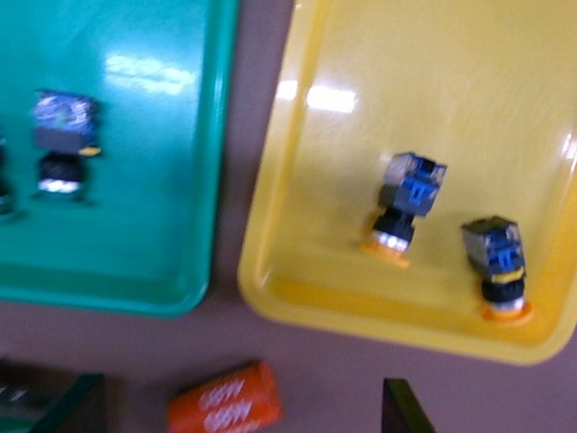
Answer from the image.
* **left-right and up-down from the tool axis to the yellow tray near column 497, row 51:** right: 174 millimeters and up: 161 millimeters
* **gripper advance to level with the yellow tray:** 200 millimeters
